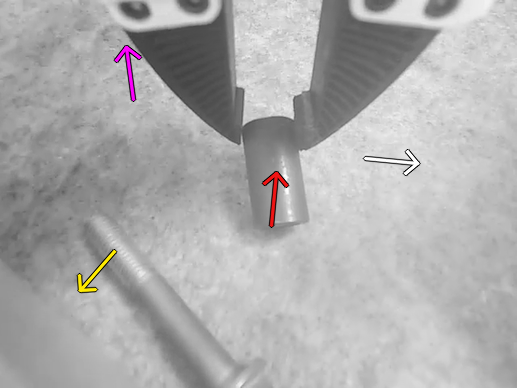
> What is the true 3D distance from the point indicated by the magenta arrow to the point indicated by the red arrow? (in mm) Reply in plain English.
Just about 105 mm.
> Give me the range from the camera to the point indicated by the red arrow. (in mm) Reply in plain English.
Maybe 109 mm.
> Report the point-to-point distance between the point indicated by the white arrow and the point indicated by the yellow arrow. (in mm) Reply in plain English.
Around 127 mm, point to point.
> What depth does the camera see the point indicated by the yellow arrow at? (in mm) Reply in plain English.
Estimated at 113 mm.
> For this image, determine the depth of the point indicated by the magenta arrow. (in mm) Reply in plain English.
166 mm or so.
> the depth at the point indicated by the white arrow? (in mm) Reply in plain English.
It's about 141 mm away.
